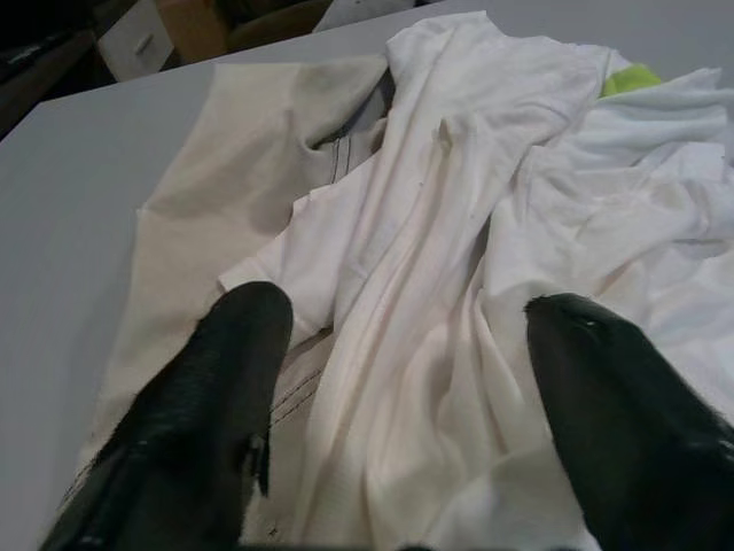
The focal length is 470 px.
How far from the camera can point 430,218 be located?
18.8 cm

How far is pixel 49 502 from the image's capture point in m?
0.186

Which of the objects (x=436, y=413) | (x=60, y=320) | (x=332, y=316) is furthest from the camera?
(x=60, y=320)

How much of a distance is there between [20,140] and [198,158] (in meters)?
0.362

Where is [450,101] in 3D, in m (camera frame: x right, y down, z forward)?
(0.039, -0.088, 0.227)

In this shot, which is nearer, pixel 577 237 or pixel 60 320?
pixel 577 237

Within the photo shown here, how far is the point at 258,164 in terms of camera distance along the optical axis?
0.237 meters

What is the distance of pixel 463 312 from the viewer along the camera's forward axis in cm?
15.4

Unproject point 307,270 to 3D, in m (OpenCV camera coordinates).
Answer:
(-0.025, -0.004, 0.192)

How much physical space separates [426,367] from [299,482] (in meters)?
0.051

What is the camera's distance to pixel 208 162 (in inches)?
9.40

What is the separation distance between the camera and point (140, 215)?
22.1cm

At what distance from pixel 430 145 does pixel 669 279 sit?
0.112m

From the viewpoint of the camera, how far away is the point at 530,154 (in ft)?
0.626

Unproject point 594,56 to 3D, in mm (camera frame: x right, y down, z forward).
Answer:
(119, -119, 244)

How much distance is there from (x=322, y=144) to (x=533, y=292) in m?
0.144

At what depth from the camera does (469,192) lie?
0.190 m

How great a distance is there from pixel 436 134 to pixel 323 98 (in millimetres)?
78

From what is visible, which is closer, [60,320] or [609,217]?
[609,217]

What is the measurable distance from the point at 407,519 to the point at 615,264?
0.344ft

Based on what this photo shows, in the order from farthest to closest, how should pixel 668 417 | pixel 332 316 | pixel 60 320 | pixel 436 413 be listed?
pixel 60 320
pixel 332 316
pixel 436 413
pixel 668 417

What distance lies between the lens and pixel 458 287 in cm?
16.4
